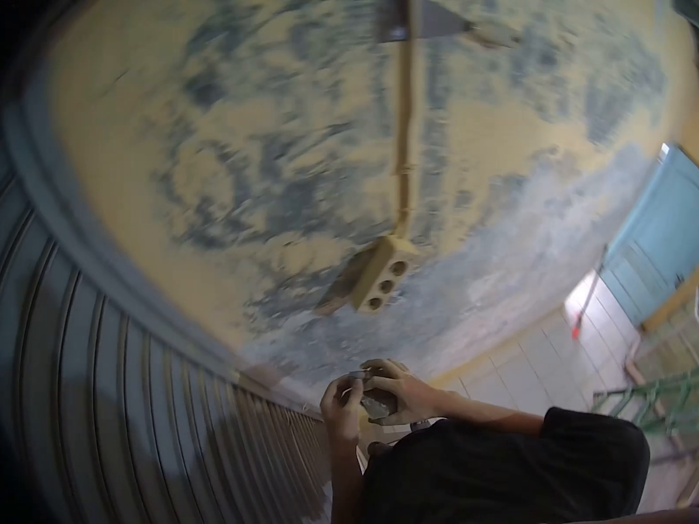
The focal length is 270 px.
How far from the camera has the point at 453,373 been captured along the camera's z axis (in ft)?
5.77

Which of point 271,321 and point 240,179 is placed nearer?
point 240,179

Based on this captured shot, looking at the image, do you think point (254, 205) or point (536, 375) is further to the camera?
point (536, 375)

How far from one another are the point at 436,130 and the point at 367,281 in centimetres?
27.6

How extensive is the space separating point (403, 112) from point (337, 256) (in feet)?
0.85

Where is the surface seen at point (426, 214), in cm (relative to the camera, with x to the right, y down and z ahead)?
(13.4, -8.3, 45.5)

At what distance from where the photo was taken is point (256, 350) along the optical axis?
614 mm

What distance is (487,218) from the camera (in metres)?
0.53

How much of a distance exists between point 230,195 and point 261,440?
66.6cm

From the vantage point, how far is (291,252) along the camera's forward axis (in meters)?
0.42

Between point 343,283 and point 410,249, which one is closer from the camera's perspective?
point 410,249

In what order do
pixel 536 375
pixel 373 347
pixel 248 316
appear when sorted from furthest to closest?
pixel 536 375
pixel 373 347
pixel 248 316

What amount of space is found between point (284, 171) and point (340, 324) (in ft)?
1.42

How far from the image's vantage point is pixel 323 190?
34.9cm

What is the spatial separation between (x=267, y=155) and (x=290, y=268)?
0.690ft

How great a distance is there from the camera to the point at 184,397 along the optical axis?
1.305ft

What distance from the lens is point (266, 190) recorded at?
0.32 meters

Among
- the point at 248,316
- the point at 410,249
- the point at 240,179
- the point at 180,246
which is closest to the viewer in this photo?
the point at 240,179

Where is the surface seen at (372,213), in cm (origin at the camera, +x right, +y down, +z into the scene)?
(3.5, -7.5, 41.2)

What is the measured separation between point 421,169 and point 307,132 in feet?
0.59

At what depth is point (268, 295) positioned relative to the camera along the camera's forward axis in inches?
18.93

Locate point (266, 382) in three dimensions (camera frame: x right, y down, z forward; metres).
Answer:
(-0.285, 0.395, 0.803)

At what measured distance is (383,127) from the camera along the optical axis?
0.994ft
